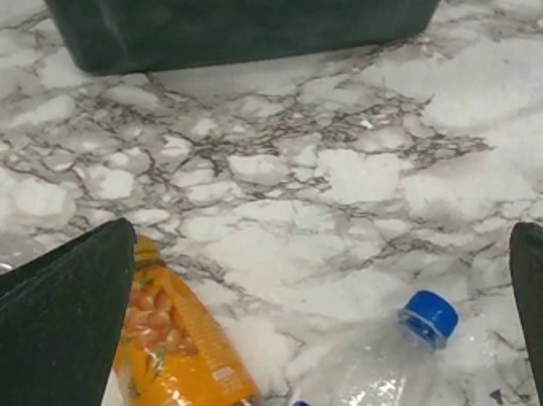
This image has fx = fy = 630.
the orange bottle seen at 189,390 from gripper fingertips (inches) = 7
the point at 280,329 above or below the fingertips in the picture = below
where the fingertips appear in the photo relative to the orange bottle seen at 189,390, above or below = above
